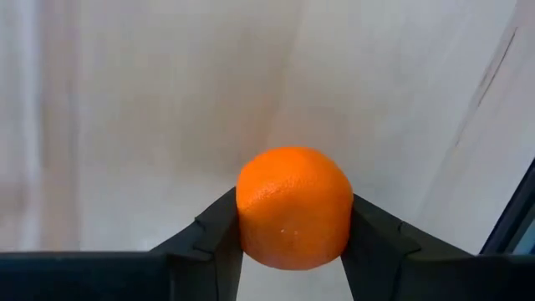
(1) In this image, how far are the gripper's fingertips from the orange at 294,207 in cm? Format: JSON
Solution: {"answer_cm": 2.9}
